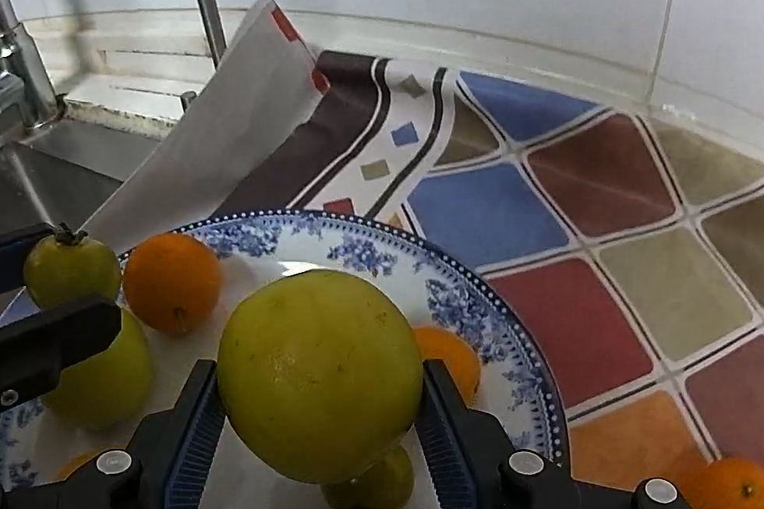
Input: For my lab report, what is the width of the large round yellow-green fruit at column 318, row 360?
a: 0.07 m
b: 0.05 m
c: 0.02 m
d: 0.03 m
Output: b
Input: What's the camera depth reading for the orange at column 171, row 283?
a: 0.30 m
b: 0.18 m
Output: b
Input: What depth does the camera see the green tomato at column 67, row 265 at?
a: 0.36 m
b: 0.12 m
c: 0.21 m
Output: b
